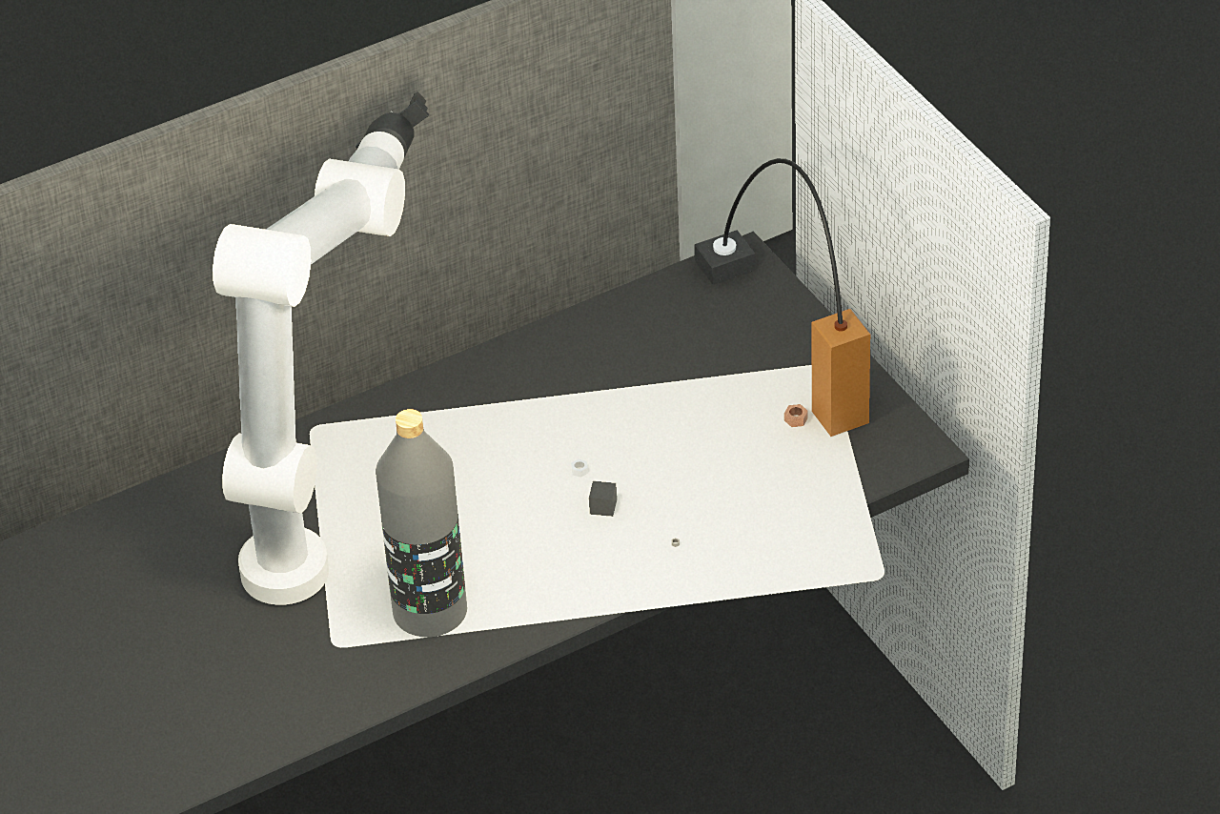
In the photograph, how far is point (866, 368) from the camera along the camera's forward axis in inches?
165.89

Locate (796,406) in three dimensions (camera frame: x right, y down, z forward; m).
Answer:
(0.230, -0.001, 4.289)

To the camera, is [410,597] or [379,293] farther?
[379,293]

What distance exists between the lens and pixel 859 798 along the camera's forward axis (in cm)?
470.6

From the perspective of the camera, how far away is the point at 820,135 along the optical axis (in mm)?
4437

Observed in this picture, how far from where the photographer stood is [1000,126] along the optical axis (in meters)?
5.727

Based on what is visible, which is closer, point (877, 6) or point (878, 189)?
point (878, 189)

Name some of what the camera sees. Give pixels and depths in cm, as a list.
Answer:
- block (602,498): 416.5 cm
- nut (796,412): 429.4 cm

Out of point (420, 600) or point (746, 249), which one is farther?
point (746, 249)

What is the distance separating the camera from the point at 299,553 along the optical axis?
4083 mm

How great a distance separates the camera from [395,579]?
400.6 cm

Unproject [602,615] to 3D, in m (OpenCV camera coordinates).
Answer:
(-0.008, 0.243, 4.068)

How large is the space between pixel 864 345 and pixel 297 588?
2.420 ft

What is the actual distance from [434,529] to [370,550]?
9.53 inches

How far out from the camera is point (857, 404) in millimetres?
4248

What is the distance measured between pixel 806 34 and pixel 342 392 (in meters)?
0.810

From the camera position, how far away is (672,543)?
13.585 ft

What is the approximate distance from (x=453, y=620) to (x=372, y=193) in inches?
19.94
